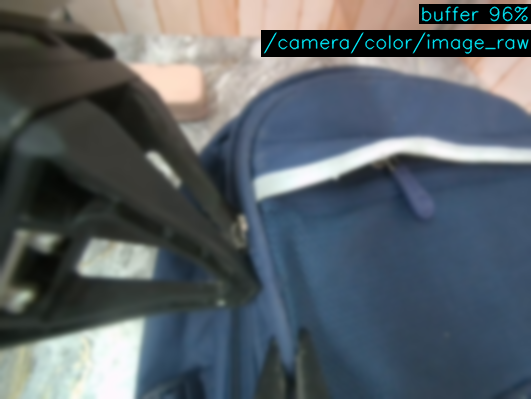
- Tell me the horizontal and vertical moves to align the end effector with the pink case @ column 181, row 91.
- 12.4cm to the left and 7.5cm up should do it.
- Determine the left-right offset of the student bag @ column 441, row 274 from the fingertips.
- Around 7.8cm to the right.
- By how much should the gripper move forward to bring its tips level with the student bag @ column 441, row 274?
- Estimated 2.8cm.
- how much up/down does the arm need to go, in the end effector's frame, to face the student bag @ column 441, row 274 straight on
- Shift 0.6cm up to line up.
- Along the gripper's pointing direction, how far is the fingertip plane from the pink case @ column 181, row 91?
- The pink case @ column 181, row 91 is 25.3cm ahead.
